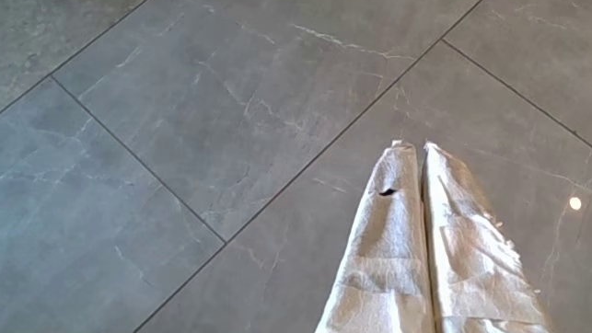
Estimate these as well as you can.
Input: Let me know the depth of point column 574, row 53. Answer in a sentence.
Output: Its depth is about 81.5 cm.
Input: Let me know the depth of point column 1, row 194. Answer in a sentence.
Output: Its depth is about 81.6 cm.
Input: Let me know the depth of point column 488, row 137. Answer in a sentence.
Output: Its depth is about 77.3 cm.
Input: Let me know the depth of point column 261, row 101. Answer in a sentence.
Output: Its depth is about 83.5 cm.
